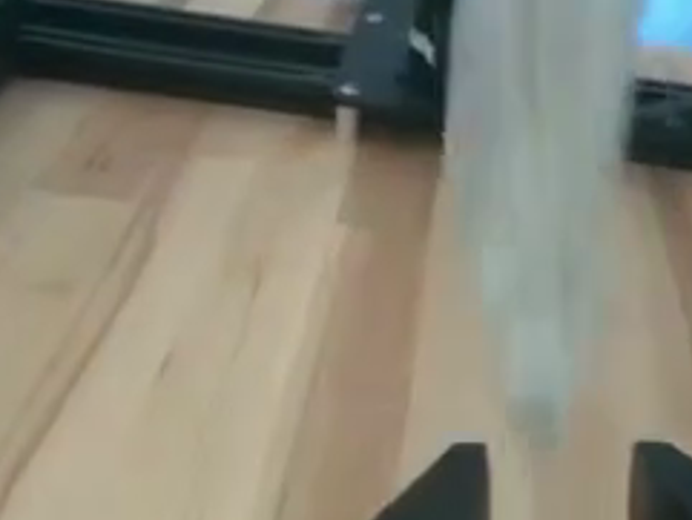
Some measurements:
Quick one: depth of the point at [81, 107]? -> 50.0 cm
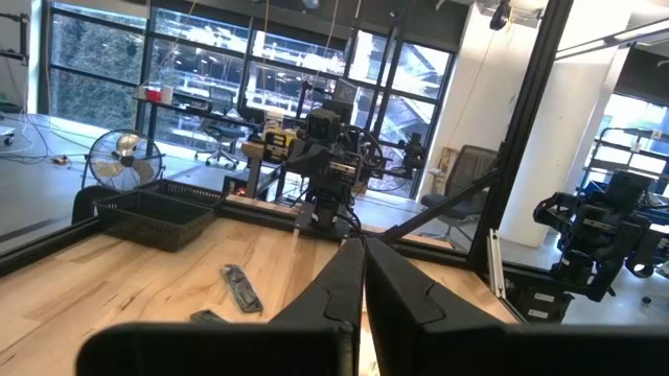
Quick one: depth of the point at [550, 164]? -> 371.3 cm
